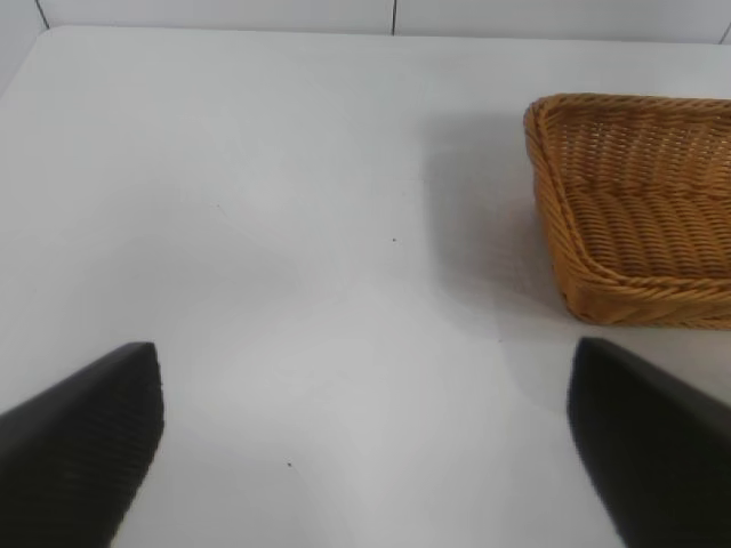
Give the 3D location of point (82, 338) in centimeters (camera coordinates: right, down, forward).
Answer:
(-19.9, 5.5, 40.7)

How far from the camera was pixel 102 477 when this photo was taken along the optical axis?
0.100 metres

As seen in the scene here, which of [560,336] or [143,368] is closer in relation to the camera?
[143,368]

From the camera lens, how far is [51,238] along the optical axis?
0.460m

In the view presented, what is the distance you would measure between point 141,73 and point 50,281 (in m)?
0.262

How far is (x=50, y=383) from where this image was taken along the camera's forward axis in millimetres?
385

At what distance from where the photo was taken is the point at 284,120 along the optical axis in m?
0.570

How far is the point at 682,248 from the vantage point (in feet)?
1.558

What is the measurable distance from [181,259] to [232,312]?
0.065 m

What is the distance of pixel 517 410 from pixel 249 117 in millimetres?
366

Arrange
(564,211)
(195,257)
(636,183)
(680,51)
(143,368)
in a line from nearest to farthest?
(143,368) → (564,211) → (195,257) → (636,183) → (680,51)

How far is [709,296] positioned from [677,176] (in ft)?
0.633

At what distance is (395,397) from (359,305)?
0.078 meters

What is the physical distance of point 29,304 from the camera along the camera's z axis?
0.421 meters

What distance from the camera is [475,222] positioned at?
50.3 cm

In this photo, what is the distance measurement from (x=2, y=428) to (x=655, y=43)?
785 millimetres

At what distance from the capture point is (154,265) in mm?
450

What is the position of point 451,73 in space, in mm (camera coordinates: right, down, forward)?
(85, -200, 639)

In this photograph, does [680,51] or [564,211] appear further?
[680,51]

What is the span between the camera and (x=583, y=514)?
35.5 cm

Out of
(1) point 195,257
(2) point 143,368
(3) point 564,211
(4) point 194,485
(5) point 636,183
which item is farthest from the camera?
(5) point 636,183

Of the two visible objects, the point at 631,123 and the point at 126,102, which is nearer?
the point at 631,123

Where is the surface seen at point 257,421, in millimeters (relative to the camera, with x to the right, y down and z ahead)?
(-74, 104, 378)
